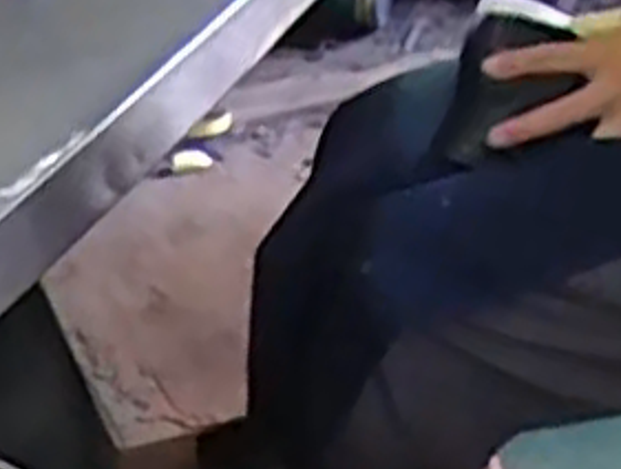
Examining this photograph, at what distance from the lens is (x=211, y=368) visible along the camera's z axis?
5.295 feet

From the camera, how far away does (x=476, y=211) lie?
104.9 cm

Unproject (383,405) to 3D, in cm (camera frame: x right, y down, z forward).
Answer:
(5.8, 13.7, 112.5)

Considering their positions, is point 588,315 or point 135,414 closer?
point 588,315

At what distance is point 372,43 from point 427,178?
1.699 m

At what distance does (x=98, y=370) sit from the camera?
1.598m

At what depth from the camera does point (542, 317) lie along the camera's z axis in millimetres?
1017

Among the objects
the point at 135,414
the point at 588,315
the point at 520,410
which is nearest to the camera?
the point at 588,315

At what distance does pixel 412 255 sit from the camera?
1049 mm

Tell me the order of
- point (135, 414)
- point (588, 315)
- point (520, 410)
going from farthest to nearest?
point (135, 414) → point (520, 410) → point (588, 315)

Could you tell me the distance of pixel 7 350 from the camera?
5.299ft

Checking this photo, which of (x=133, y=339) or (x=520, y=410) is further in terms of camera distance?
(x=133, y=339)

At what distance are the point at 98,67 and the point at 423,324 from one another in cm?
31.1

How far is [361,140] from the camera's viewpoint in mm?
1132

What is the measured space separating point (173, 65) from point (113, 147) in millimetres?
93

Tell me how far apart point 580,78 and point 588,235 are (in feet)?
0.408

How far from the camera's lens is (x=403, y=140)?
1.130 meters

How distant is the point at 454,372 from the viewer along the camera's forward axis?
3.559 ft

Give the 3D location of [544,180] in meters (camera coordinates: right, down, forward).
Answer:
(0.171, -0.040, 1.035)

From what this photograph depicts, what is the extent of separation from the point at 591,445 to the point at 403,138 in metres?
0.548

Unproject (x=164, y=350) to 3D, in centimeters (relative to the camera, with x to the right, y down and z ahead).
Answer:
(-17.6, 14.0, 165.9)

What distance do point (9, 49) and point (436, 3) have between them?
208.9cm
